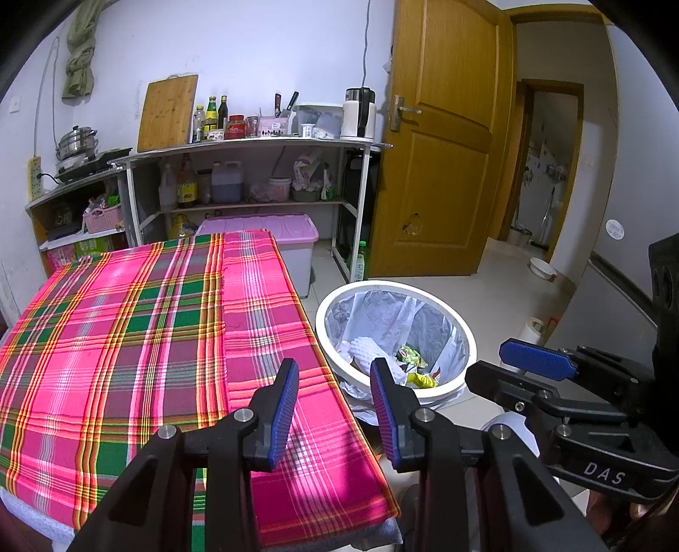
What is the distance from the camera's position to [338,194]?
53.72 inches

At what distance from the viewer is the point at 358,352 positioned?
1.300 ft

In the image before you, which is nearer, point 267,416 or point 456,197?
point 267,416

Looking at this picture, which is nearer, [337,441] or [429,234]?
[337,441]

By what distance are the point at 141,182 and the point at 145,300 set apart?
960mm

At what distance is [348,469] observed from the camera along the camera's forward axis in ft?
0.562

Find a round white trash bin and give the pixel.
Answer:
(460, 327)

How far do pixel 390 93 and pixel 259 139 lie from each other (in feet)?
2.146

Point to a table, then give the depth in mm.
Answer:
[127, 339], 249 mm

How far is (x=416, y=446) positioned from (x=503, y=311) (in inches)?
61.97

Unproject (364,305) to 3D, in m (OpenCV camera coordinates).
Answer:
(0.050, 0.014, 0.467)

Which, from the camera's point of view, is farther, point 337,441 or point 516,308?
point 516,308

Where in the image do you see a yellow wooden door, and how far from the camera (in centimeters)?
(437, 169), 116.3 centimeters

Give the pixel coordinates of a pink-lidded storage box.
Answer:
(271, 226)

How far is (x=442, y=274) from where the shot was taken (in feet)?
5.071

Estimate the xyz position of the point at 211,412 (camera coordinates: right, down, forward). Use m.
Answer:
(-0.111, 0.103, 0.198)

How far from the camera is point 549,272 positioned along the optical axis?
68.91 inches

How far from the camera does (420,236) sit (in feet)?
4.481

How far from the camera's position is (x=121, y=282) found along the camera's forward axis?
1.145ft

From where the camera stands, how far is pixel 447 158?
113.1 cm

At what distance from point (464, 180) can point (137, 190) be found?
1633 mm
